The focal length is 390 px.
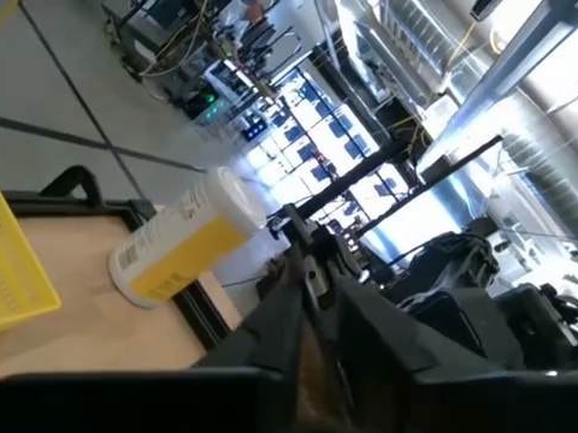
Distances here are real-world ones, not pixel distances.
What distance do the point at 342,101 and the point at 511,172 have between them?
2.075 m

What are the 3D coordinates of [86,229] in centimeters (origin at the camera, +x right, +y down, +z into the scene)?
(-29.3, 1.8, 55.4)

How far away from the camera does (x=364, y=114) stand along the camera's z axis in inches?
191.70

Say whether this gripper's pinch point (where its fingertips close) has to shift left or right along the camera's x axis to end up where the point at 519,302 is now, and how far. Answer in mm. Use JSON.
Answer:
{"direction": "right", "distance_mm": 140}

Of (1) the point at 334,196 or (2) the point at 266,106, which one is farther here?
(2) the point at 266,106

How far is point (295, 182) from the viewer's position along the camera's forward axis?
16.359ft

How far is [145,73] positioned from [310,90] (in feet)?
6.484

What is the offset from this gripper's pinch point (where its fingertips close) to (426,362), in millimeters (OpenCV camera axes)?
(14, 2, -49)

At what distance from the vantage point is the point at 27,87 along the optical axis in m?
2.277

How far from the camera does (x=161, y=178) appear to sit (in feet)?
10.166

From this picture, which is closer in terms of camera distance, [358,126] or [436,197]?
[436,197]

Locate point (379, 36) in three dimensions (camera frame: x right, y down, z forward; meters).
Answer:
(1.048, -2.080, 4.531)

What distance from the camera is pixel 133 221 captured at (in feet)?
2.135

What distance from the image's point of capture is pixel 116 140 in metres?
2.828

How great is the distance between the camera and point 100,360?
435 mm

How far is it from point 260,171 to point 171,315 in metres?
4.426

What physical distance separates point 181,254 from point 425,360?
0.484m

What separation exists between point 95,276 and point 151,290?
0.075 metres

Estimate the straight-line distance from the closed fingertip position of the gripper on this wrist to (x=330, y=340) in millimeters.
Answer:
118

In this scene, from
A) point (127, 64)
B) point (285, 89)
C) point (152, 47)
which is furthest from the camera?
point (285, 89)

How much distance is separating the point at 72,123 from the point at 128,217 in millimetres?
2211

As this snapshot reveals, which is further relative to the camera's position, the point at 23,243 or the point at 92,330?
the point at 92,330

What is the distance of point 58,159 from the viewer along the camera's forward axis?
6.875 ft

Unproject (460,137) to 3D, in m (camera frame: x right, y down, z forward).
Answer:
(1.737, -0.800, 3.990)

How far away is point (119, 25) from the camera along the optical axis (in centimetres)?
424.3

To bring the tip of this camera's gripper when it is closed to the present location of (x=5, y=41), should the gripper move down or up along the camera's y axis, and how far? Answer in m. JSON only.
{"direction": "up", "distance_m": 1.121}

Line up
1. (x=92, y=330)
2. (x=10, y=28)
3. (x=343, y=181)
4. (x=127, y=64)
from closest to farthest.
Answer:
(x=92, y=330)
(x=343, y=181)
(x=10, y=28)
(x=127, y=64)
